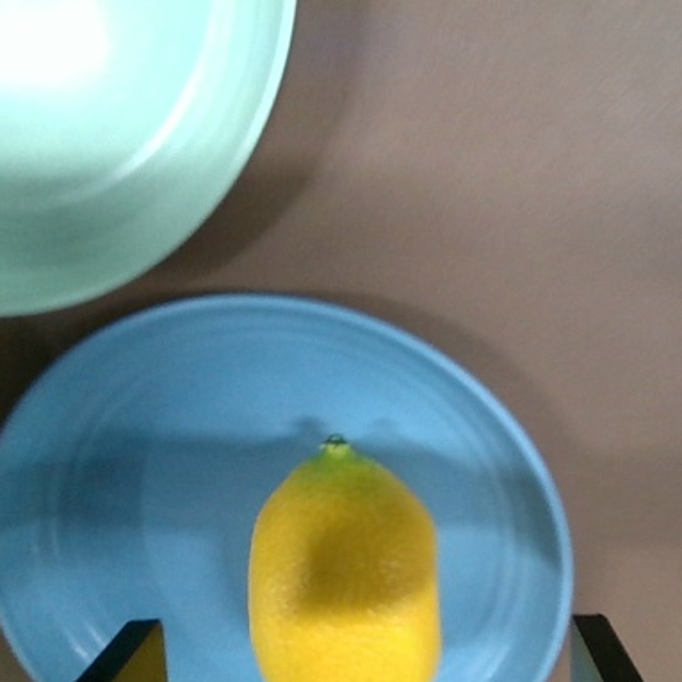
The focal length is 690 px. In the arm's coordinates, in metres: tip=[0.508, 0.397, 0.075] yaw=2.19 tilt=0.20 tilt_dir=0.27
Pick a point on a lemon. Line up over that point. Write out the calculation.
Lemon: at (346, 631)
Where the gripper would land: (378, 585)
Offset right in the picture ~ -0.008 m
Offset up in the picture ~ -0.011 m
Picture right, in the arm's axes = (cos(yaw), sin(yaw)) = (cos(2.19), sin(2.19)) = (-0.580, 0.814)
Picture up, in the arm's axes = (-sin(yaw), cos(yaw)) = (-0.814, -0.580)
Move = offset right * picture right + offset up * picture up = -0.008 * (-0.580, 0.814) + (-0.011) * (-0.814, -0.580) = (0.014, 0.000) m
New position = tip + move = (0.508, 0.397) + (0.014, 0.000) = (0.522, 0.397) m
Distance to move = sqrt(0.014**2 + 0.000**2) = 0.014 m
Lined up before the move (within 0.02 m)? 0.014 < 0.02, so yes
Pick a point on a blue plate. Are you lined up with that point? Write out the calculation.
Blue plate: at (136, 465)
Where the gripper would land: (378, 585)
Offset right in the picture ~ -0.085 m
Offset up in the picture ~ 0.009 m
Picture right, in the arm's axes = (cos(yaw), sin(yaw)) = (cos(2.19), sin(2.19)) = (-0.580, 0.814)
Picture up, in the arm's axes = (-sin(yaw), cos(yaw)) = (-0.814, -0.580)
Move = offset right * picture right + offset up * picture up = -0.085 * (-0.580, 0.814) + 0.009 * (-0.814, -0.580) = (0.042, -0.074) m
New position = tip + move = (0.508, 0.397) + (0.042, -0.074) = (0.550, 0.323) m
Distance to move = sqrt(0.042**2 + (-0.074)**2) = 0.085 m
Lined up (within 0.02 m)? 0.085 >= 0.02, so no
